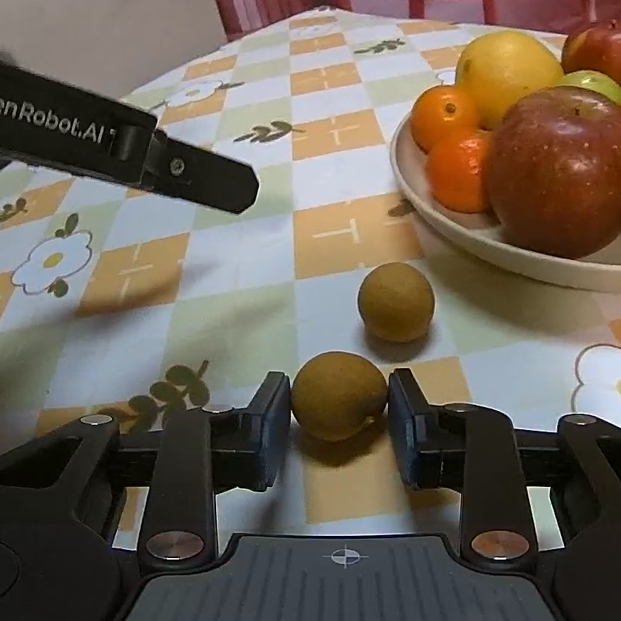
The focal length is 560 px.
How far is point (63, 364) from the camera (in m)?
0.22
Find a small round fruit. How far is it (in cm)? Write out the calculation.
Location: (394, 299)
Edges: (396, 263), (396, 342)
Size in the image = 342 − 263 = 79 px
Real size ≈ 2.7 cm
Distance = focal length × real size / size in the image = 560 × 2.7 / 79 = 19.1 cm
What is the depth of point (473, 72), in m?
0.26
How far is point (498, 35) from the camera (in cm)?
26.5
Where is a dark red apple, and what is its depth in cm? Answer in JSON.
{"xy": [568, 162], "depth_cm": 17.0}
